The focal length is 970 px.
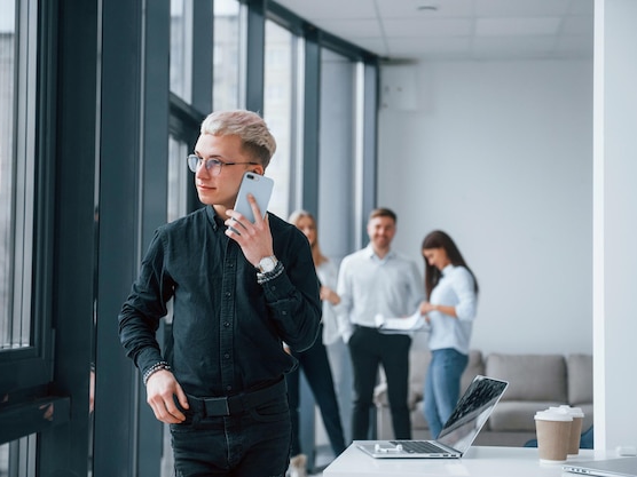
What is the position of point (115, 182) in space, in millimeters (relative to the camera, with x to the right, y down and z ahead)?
(-642, -177, 3061)

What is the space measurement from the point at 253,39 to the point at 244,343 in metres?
3.94

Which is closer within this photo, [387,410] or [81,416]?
[81,416]

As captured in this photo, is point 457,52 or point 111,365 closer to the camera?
point 111,365

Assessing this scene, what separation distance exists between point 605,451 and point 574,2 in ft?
14.7

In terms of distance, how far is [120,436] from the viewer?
308cm

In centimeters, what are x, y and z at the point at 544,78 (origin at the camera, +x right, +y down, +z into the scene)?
(183, -130, 784)

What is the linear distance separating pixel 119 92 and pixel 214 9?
5.63 ft

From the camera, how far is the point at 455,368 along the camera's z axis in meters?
5.56

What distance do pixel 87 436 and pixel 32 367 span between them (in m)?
0.30

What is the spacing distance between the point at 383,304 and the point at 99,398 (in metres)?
3.21

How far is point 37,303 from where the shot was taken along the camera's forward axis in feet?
9.00

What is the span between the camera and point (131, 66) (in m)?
3.12

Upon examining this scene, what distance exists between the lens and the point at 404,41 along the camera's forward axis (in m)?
7.32

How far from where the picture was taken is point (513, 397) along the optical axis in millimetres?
7076

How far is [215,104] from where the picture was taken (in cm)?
507

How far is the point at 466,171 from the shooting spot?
25.8 ft

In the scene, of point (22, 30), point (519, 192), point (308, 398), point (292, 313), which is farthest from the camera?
point (519, 192)

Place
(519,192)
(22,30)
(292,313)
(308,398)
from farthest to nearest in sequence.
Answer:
(519,192) → (308,398) → (22,30) → (292,313)

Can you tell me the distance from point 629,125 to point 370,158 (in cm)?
490

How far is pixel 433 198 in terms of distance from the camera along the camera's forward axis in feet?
25.9

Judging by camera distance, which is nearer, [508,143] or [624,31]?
[624,31]

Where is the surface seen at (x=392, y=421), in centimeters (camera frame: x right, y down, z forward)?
(46, 114, 602)
